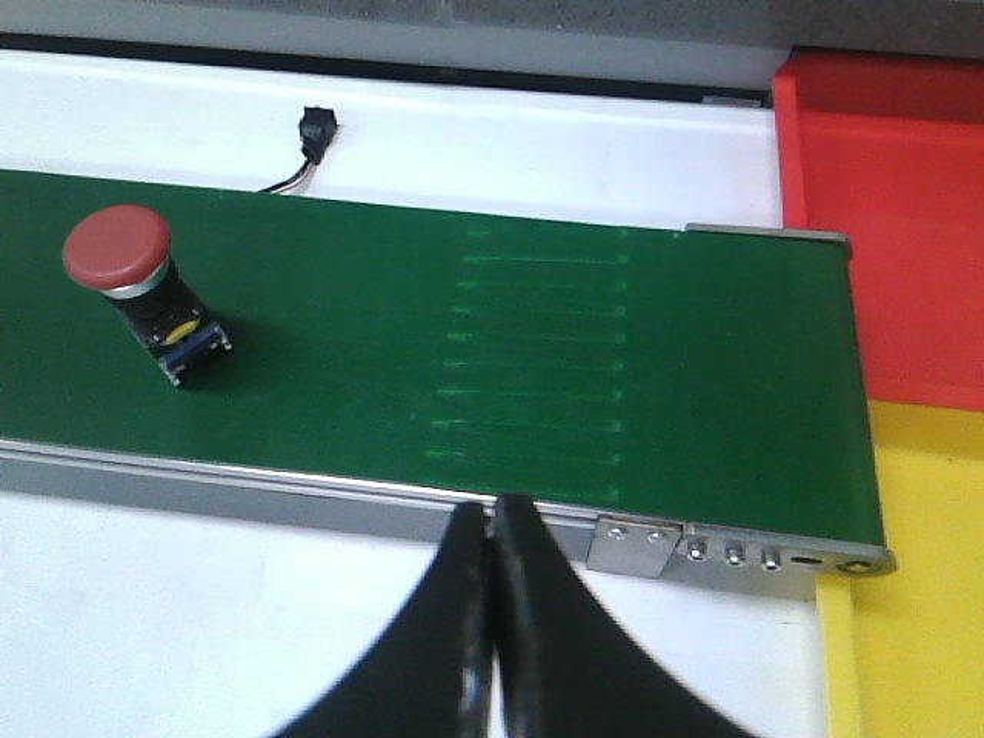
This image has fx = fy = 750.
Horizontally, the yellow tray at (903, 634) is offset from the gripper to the right.
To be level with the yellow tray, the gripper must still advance 16.4 cm.
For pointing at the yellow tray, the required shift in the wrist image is down.
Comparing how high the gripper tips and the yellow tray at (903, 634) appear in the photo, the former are higher.
